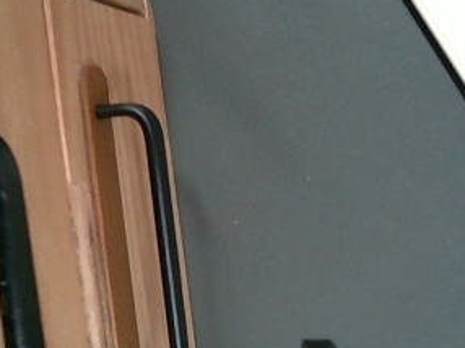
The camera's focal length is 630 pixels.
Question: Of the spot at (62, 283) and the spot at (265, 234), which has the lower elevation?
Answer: The spot at (265, 234)

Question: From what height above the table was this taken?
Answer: Roughly 17.1 inches

